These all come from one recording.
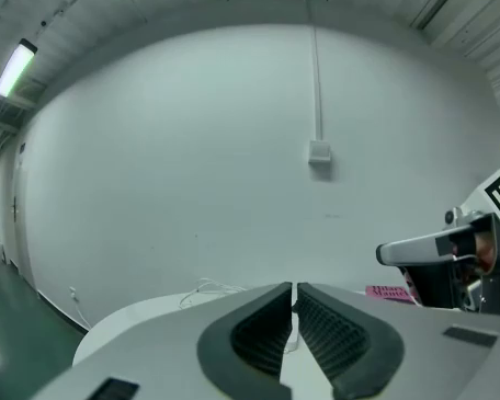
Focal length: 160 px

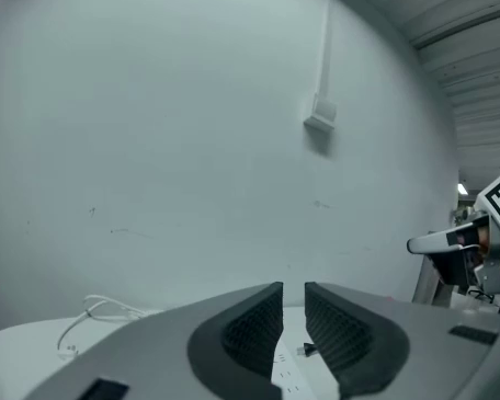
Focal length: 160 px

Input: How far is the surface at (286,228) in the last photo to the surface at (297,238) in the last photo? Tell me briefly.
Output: Looks like 4.6 centimetres.
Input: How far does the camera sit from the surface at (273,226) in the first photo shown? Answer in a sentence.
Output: It's about 66.1 centimetres away.
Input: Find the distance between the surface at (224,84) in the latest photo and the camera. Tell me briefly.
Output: Maybe 37.2 centimetres.
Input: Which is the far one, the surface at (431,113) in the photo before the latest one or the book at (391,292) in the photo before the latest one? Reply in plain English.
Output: Farther: the surface at (431,113) in the photo before the latest one
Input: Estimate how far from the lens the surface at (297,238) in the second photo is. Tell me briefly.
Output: 43.3 centimetres.
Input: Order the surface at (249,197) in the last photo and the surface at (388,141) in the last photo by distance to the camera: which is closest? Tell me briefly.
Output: Closer: the surface at (249,197) in the last photo
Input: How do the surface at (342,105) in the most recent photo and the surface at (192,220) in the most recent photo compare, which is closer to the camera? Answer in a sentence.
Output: The closer one is the surface at (192,220) in the most recent photo.
